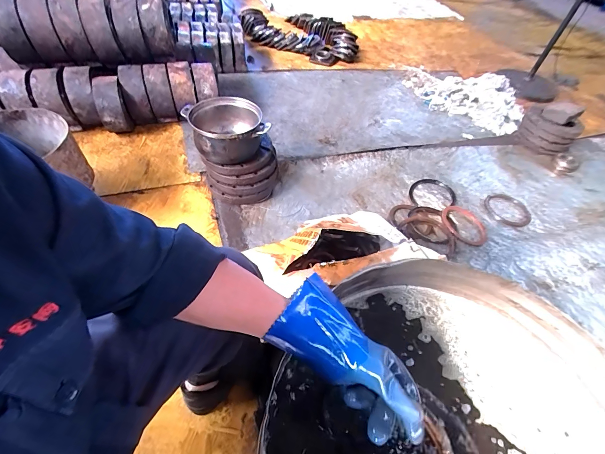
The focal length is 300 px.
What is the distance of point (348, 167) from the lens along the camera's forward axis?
1.14 m

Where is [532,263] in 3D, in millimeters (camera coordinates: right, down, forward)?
(723, 116, 951)

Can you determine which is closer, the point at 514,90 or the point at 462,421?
the point at 462,421

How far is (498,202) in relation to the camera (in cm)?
110.9

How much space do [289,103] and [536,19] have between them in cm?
182.6

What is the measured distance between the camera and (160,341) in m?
0.36

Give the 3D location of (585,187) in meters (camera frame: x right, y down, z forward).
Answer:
(1.071, -0.149, 1.149)

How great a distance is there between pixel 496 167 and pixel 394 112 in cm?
49.7

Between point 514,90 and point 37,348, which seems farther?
point 514,90

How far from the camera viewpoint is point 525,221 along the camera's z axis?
105.8 cm

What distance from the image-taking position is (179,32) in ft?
5.16

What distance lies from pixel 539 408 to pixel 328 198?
29.74 inches

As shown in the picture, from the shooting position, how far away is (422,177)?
3.757ft

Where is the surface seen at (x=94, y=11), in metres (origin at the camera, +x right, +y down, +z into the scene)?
(-0.727, -0.753, 1.059)

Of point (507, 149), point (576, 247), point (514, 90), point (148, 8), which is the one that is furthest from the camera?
point (514, 90)

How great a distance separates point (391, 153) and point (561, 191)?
65.1 centimetres

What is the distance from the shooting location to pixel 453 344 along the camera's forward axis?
52.7 centimetres

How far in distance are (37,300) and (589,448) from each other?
0.71m

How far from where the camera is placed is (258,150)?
3.150ft

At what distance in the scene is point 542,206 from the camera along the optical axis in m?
1.11

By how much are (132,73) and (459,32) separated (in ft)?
5.55

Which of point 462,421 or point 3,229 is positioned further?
point 462,421

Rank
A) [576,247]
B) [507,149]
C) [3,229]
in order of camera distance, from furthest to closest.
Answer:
1. [507,149]
2. [576,247]
3. [3,229]
